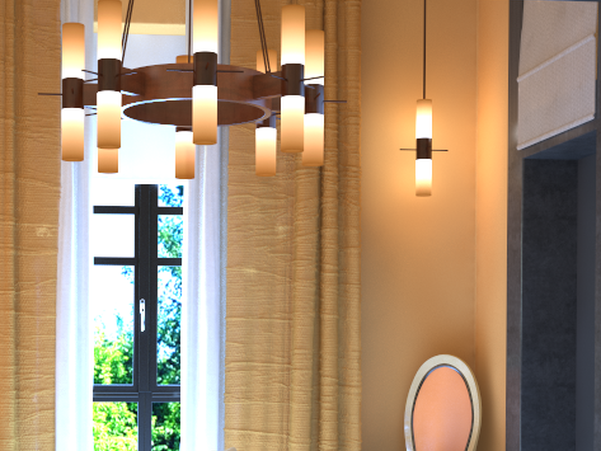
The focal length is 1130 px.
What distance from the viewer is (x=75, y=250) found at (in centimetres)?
616

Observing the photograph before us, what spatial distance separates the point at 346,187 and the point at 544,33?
4.46 ft

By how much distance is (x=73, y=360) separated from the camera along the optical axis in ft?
19.9

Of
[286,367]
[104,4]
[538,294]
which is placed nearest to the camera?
[104,4]

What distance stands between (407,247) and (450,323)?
0.51m

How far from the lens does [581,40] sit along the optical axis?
17.0 ft

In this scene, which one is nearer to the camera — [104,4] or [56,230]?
[104,4]

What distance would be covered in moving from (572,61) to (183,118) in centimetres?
181

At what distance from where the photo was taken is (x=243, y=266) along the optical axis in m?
6.25

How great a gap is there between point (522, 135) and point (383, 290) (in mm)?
1242

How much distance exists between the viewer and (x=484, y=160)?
6.56 m

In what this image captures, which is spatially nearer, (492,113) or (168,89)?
(168,89)

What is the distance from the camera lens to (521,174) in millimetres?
5890

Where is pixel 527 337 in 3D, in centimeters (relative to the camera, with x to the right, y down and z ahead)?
(115, 57, 581)

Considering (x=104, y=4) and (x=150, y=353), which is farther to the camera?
(x=150, y=353)

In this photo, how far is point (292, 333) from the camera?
6.26 metres

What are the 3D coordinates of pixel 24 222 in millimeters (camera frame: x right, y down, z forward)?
(-1498, -17, 6051)

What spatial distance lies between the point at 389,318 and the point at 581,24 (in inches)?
81.0

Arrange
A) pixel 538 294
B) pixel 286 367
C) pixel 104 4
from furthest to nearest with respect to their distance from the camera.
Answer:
pixel 286 367
pixel 538 294
pixel 104 4

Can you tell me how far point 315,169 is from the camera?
248 inches

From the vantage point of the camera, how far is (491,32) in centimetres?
654

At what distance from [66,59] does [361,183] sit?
253cm

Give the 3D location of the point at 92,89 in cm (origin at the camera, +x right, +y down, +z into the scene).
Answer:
(-82, -53, 444)
